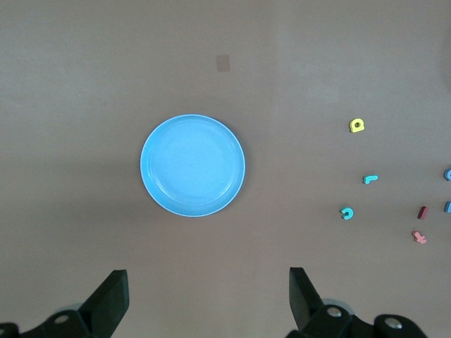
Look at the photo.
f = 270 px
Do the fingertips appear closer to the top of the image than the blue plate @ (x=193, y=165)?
No.
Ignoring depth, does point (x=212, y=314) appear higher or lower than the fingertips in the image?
Lower.
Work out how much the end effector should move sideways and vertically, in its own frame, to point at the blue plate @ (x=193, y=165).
Left 5.8 cm, up 4.3 cm.
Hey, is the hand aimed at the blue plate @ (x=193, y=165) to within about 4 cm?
No.
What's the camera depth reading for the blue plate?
53.7 cm.
